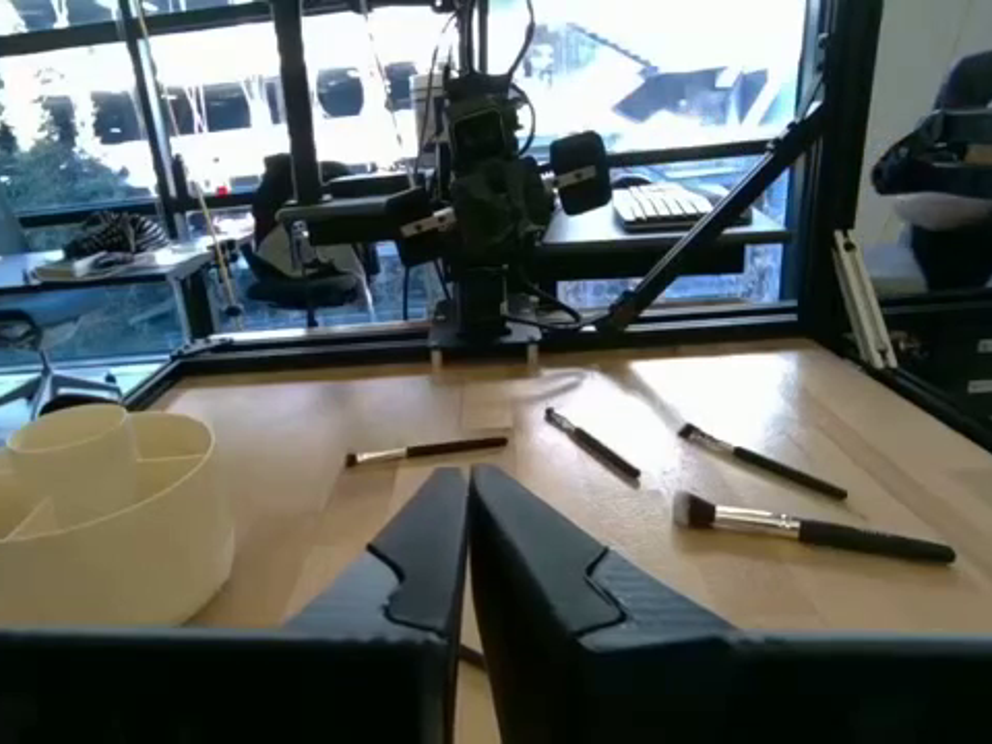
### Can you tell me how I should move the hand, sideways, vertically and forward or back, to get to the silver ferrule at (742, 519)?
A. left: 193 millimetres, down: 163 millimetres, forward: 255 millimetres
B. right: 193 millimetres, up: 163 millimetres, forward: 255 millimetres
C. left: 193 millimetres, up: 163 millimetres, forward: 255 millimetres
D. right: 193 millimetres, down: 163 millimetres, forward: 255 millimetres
D

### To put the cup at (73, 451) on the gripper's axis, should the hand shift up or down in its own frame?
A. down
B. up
A

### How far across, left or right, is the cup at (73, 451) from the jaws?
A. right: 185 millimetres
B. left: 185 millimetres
B

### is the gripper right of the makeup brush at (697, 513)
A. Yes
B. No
B

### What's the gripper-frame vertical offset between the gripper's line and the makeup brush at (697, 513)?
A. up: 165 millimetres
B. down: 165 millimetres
B

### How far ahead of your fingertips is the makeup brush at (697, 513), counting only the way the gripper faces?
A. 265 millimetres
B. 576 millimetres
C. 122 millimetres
A

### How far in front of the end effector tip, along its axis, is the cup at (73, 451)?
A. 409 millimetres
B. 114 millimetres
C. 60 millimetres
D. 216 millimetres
D

